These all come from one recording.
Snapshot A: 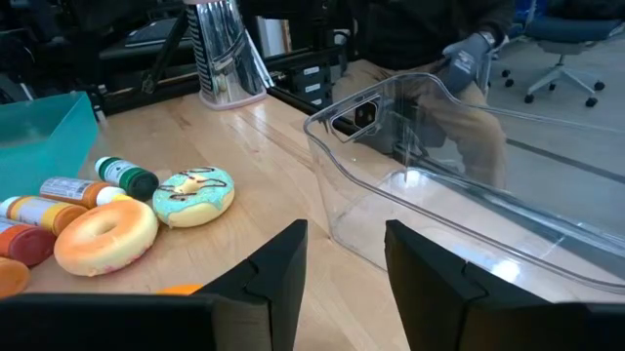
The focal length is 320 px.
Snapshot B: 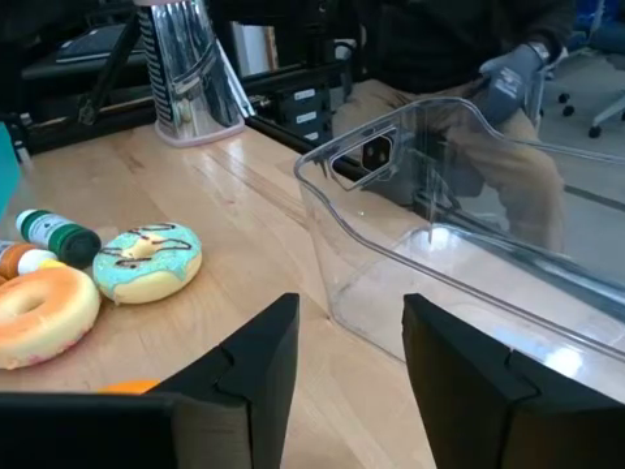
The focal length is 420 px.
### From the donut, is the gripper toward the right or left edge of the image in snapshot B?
Right

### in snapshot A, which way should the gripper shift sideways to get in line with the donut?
Left

